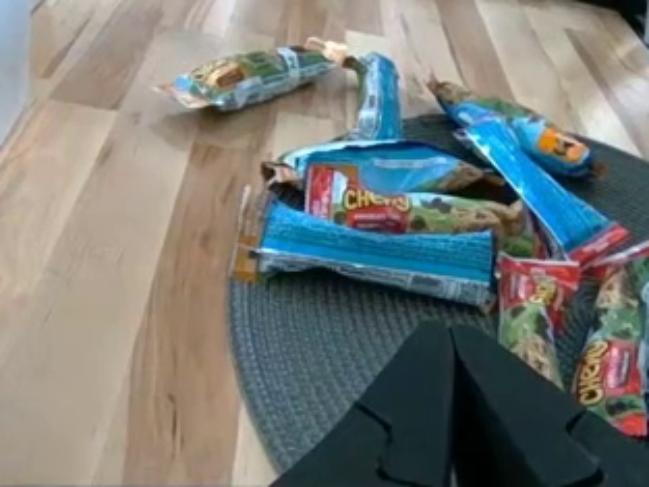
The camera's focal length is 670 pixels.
In camera coordinates, pixel column 415, row 220 has a depth of 32 cm.
In camera coordinates, pixel column 303, row 56 has a depth of 44 cm.
In camera coordinates, pixel column 90, row 247 has a depth of 31 cm.
In camera coordinates, pixel column 386, row 284 has a depth of 30 cm.
In camera coordinates, pixel column 368, row 228 has a depth of 31 cm.
